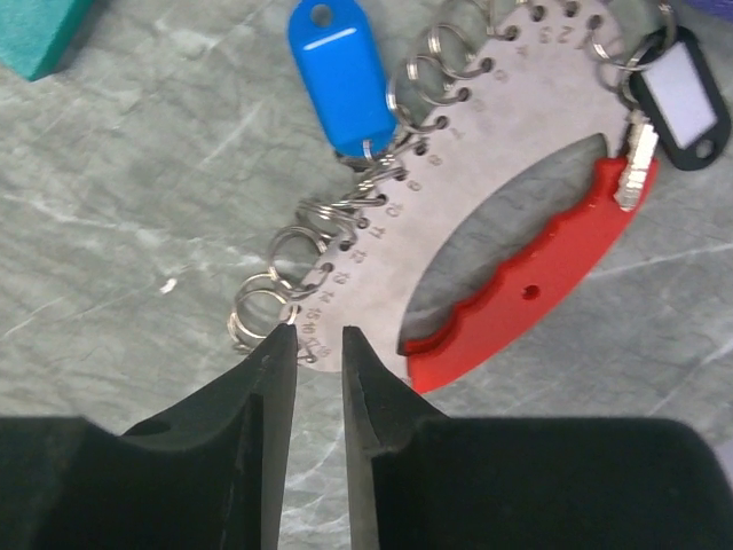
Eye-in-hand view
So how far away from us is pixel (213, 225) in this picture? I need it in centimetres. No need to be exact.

approx. 17 cm

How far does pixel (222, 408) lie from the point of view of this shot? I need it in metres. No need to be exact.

approx. 0.08 m

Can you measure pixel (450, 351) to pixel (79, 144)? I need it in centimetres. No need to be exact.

approx. 15 cm

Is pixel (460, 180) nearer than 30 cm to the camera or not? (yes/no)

yes

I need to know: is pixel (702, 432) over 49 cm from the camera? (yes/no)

no

